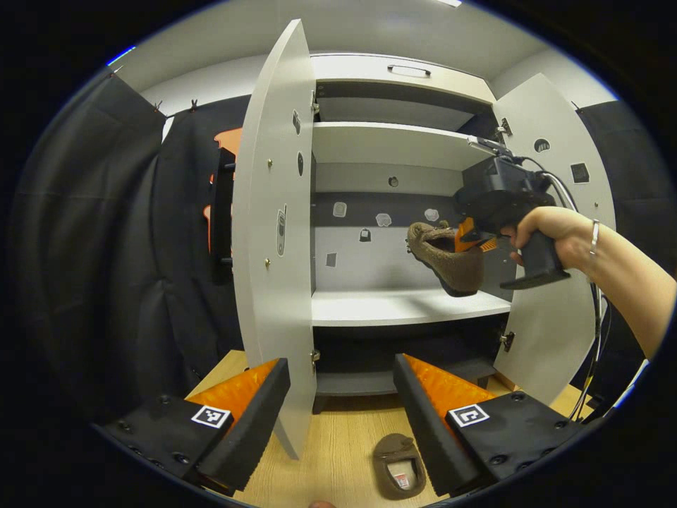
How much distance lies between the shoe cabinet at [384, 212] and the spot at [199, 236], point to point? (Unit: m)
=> around 0.763 metres
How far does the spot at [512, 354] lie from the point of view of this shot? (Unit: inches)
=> around 13.9 inches
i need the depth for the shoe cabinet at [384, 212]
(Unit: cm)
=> around 67.9 centimetres
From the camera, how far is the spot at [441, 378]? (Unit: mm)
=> around 99 millimetres
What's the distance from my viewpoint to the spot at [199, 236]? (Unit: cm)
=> around 83.7 centimetres
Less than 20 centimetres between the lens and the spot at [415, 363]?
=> yes
